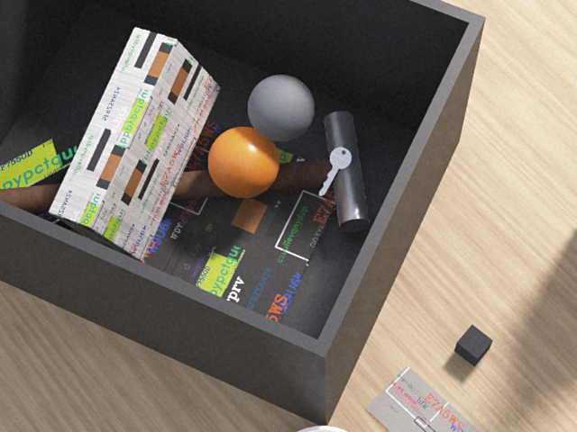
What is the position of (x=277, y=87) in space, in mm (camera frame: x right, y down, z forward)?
(-9, -107, 1055)

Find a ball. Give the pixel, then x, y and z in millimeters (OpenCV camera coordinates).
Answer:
(280, 108), at (-6, -89, 1050)

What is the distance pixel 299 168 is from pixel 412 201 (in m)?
0.152

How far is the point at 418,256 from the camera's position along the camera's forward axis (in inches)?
45.02

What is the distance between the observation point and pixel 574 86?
120.4 cm

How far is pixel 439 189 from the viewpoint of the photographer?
1.168 meters

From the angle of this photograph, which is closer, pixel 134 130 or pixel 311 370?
pixel 311 370

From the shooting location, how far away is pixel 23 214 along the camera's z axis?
3.058 feet

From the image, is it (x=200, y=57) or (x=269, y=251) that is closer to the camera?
(x=269, y=251)

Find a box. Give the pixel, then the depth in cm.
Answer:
(136, 145), 101.7 cm

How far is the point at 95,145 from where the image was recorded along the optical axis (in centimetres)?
101.5

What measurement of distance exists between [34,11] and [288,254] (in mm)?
319

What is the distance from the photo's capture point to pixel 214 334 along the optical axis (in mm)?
967

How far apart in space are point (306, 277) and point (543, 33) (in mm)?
339

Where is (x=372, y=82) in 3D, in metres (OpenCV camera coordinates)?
(0.076, -0.120, 1.139)

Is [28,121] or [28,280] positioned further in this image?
[28,121]

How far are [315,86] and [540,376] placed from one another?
1.115ft

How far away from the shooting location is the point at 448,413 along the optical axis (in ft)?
3.567

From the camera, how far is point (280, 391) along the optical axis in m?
1.040
